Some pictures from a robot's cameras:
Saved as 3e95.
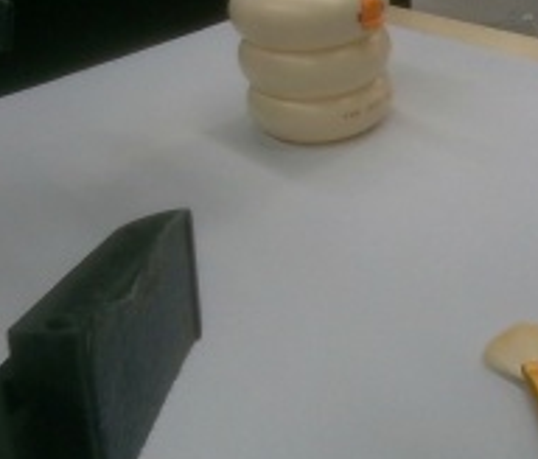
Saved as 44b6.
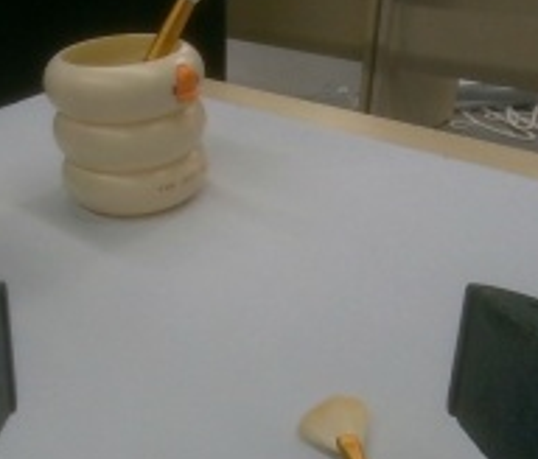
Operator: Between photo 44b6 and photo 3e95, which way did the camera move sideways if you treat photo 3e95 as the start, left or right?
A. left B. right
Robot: B. right
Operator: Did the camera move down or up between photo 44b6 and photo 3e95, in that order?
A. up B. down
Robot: B. down
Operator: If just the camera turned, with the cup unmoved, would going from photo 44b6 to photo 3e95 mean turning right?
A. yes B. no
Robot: B. no
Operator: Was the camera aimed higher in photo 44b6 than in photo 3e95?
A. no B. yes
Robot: B. yes
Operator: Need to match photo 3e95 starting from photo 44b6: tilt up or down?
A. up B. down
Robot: B. down
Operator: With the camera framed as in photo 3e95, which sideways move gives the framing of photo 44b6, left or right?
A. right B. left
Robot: A. right
